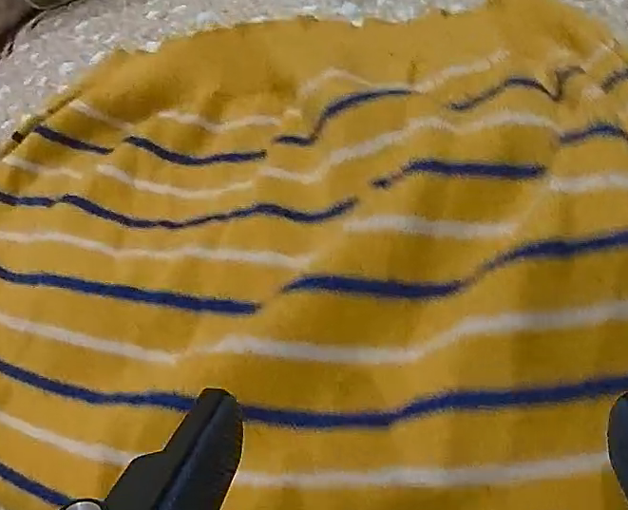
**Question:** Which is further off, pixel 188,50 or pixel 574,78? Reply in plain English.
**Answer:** Pixel 188,50, it's more distant.

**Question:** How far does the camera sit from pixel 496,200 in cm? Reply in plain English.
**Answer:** It's roughly 18.2cm from the lens.

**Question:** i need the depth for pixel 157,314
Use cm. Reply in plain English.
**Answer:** I'd say 20.9cm.

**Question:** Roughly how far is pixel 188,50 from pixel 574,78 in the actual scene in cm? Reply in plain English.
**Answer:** Around 19.8cm.

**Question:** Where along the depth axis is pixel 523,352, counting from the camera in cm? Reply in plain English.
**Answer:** Estimated at 15.0cm.

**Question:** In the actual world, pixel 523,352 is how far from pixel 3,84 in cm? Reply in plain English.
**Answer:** roughly 55.6cm

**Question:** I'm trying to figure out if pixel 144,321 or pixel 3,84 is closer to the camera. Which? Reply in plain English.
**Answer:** It's pixel 144,321.

